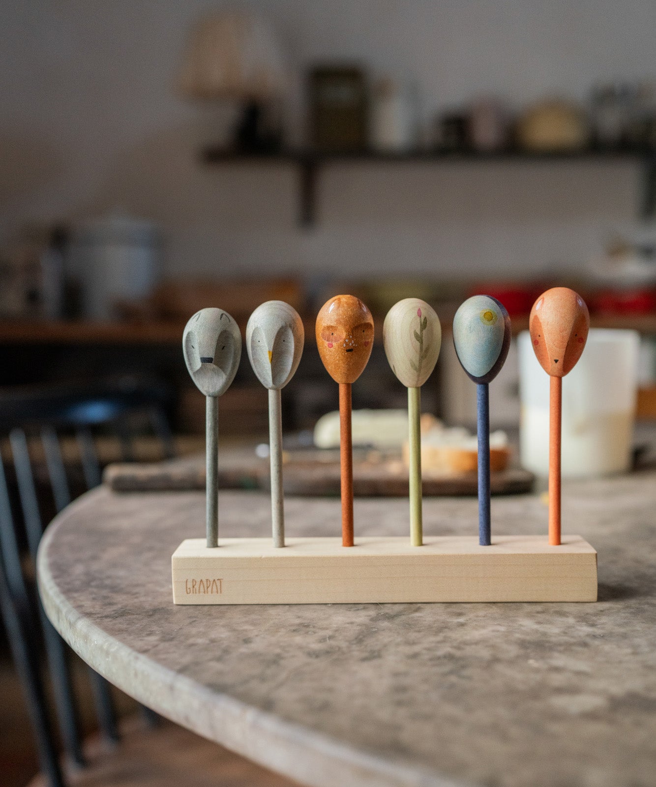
Tell me the actual length of the orange spoon puppet with freckles located at (557,360). Give it in cm. Return JSON.
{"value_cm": 16.5}
wondering how long the wooden cutting board is
Give it in cm. Return JSON.
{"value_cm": 38.1}
What is the true length of the light wood base block, not its size in pixels (cm)? Return JSON.
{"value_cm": 27.2}
wondering how long the white spoon puppet with beak located at (275,374) is
Give it in cm. Return JSON.
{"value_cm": 15.7}
